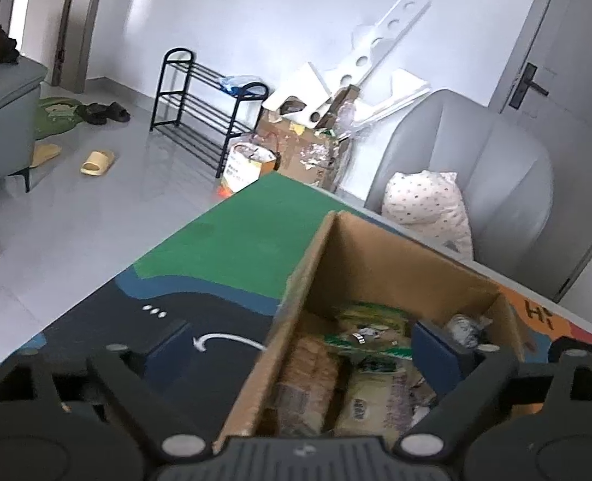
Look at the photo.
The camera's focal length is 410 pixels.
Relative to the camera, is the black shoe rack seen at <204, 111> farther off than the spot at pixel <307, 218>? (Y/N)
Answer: Y
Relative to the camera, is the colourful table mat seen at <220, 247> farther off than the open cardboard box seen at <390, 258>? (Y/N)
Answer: Y
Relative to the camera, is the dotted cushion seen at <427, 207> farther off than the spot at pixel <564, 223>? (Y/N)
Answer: N
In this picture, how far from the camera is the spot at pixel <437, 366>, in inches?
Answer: 4.8 inches
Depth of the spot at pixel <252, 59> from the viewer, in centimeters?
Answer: 209.1 centimeters
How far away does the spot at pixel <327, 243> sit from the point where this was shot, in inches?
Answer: 12.5 inches
